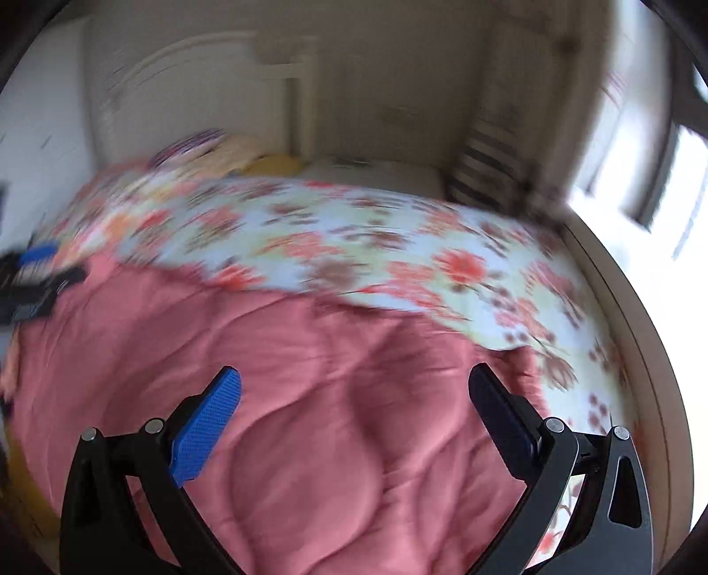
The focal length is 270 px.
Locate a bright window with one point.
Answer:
(664, 186)

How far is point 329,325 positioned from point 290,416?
0.083 meters

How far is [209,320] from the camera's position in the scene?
21.7 cm

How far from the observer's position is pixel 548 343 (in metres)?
0.245

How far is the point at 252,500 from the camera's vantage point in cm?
12.4

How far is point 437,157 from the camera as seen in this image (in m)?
0.988

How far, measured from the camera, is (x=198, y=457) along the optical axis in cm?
6.6

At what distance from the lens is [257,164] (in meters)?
0.968

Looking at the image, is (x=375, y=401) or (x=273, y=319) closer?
(x=375, y=401)

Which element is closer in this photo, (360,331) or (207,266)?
(360,331)

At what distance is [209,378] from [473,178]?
2.769ft

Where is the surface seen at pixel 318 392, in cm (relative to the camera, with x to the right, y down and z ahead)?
(-2.6, 6.9, 18.3)

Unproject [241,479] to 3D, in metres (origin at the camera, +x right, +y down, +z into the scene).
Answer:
(-0.072, 0.118, 0.132)

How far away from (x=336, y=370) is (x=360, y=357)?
2.1 cm

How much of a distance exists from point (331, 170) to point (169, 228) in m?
0.679

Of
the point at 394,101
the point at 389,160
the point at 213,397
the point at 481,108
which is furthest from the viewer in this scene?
the point at 389,160

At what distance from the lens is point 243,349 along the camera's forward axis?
201mm

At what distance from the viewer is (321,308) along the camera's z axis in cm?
23.4
